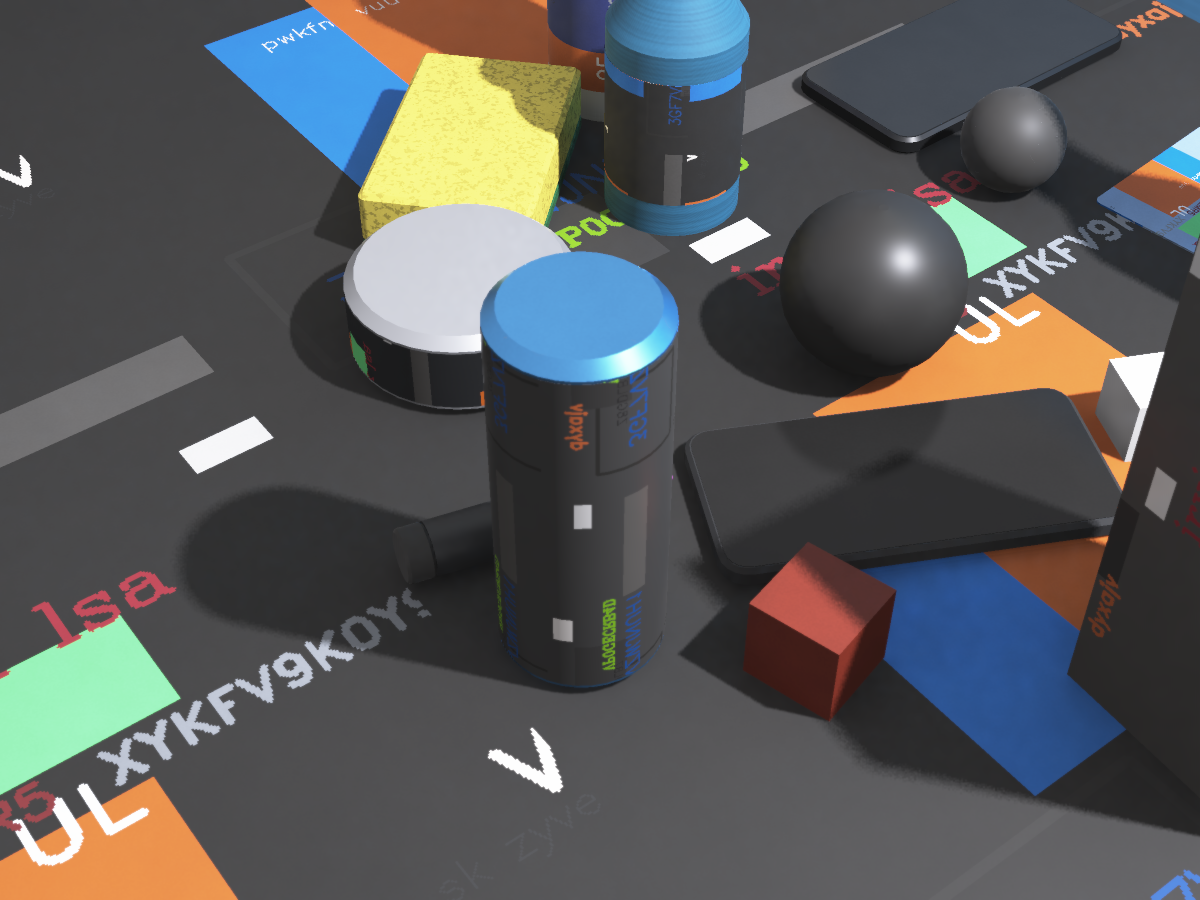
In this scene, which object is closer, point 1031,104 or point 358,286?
point 358,286

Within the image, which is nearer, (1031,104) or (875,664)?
(875,664)

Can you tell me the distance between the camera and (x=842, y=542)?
571 mm

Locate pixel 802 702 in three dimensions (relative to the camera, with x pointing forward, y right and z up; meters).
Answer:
(0.533, 0.062, -0.077)

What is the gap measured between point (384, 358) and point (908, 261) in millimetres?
186

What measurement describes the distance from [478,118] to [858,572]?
0.919ft

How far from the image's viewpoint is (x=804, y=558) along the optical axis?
0.534m

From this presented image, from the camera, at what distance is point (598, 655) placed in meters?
0.524

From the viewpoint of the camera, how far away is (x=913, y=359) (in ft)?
2.013

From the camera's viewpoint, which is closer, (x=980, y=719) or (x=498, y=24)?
(x=980, y=719)

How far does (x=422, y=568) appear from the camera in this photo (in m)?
0.558

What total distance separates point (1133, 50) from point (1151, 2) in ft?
0.153

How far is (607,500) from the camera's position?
0.478 metres

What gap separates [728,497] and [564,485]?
0.411 feet

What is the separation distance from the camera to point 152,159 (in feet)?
2.428

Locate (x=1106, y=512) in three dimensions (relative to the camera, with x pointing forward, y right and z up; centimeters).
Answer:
(58.1, 16.9, -2.1)

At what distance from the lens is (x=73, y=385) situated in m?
0.638

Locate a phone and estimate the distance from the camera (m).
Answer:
(955,65), 0.778 m
